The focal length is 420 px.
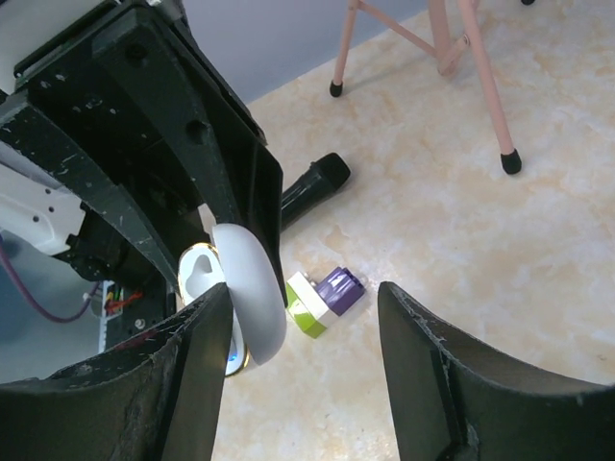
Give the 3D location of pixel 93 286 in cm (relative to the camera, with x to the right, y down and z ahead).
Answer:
(-33.6, 8.8, 65.7)

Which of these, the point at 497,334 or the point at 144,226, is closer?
the point at 144,226

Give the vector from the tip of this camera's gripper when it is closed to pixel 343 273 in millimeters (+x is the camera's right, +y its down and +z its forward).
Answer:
(40, 26, 310)

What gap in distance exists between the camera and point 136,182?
0.591ft

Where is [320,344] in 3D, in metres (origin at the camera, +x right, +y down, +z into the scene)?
(0.015, 0.128, 0.467)

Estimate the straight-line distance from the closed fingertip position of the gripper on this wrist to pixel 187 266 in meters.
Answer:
0.050

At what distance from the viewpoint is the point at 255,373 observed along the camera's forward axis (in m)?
0.484

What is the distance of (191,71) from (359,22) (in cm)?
59.7

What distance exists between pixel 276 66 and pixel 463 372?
0.740 metres

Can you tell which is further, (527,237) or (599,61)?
(599,61)

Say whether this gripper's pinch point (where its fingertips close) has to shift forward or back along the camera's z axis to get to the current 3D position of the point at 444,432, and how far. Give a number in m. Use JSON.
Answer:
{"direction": "back", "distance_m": 0.073}

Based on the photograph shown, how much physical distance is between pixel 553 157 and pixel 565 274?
0.460 ft

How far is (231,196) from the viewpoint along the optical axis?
167 millimetres

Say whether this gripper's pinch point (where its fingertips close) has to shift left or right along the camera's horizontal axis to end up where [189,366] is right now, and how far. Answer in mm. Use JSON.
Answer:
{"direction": "left", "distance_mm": 26}

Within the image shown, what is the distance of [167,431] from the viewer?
0.081 metres

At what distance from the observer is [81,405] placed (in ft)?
0.167

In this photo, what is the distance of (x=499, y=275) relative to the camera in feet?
1.388

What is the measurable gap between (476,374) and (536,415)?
0.93 inches

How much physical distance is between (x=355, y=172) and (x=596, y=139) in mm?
279

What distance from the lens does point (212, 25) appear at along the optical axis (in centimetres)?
65.6

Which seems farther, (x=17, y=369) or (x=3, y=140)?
(x=17, y=369)

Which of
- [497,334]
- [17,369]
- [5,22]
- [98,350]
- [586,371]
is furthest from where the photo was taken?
[17,369]

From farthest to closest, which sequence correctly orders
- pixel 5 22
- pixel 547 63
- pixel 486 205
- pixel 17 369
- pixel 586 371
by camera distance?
pixel 17 369 → pixel 547 63 → pixel 486 205 → pixel 586 371 → pixel 5 22

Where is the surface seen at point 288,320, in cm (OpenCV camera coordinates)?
(-2.2, 10.8, 49.9)

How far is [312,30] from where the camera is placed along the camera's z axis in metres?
0.694

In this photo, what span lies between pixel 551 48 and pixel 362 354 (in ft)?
1.488

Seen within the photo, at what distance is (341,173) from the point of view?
527 millimetres
